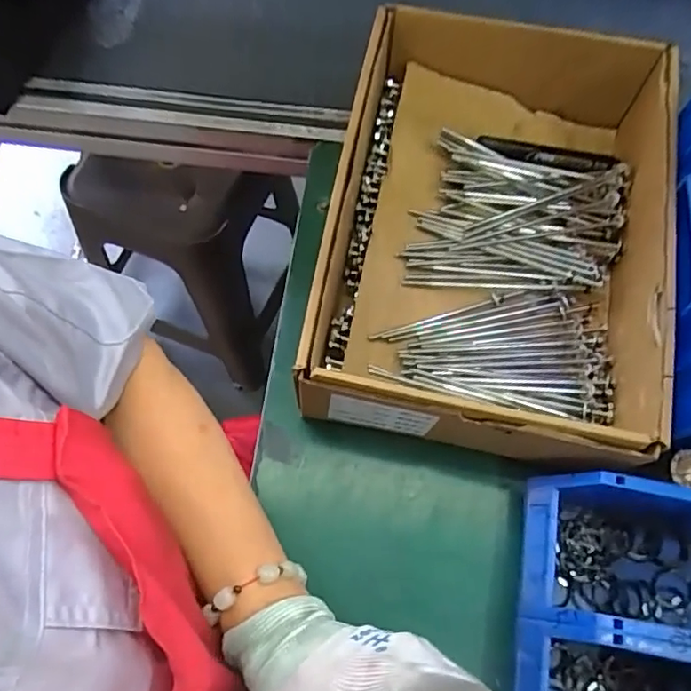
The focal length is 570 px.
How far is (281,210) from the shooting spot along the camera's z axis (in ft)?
4.251

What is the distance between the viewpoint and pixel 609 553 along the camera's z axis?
450 millimetres

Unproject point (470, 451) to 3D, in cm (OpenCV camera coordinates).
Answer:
(10.5, 9.3, 48.3)

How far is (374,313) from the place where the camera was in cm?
48.3

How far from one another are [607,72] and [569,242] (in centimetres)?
16.6

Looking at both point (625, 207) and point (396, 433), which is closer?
point (396, 433)

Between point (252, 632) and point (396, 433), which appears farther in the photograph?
point (396, 433)

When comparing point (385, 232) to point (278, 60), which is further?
point (278, 60)

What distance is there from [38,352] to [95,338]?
54 millimetres

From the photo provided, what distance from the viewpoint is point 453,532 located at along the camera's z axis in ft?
1.591

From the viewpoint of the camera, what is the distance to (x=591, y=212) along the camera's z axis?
0.542 m

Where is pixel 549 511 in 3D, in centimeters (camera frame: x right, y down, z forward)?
(15.5, 12.9, 43.0)

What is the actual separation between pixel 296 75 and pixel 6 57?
37.9 cm

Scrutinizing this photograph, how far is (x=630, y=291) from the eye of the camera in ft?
1.670

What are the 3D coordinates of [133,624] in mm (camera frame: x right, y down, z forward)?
(-87, 115, 216)

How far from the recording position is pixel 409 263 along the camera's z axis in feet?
1.657

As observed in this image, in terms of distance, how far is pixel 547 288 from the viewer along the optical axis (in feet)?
1.682

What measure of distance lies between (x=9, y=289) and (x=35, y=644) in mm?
152

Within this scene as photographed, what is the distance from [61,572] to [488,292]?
1.316 feet

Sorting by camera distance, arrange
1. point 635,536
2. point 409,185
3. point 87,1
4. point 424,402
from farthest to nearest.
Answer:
point 87,1 → point 409,185 → point 635,536 → point 424,402

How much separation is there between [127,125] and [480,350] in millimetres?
451

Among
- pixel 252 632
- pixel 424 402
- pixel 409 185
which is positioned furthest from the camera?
pixel 409 185

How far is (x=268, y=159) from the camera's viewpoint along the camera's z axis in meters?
0.652
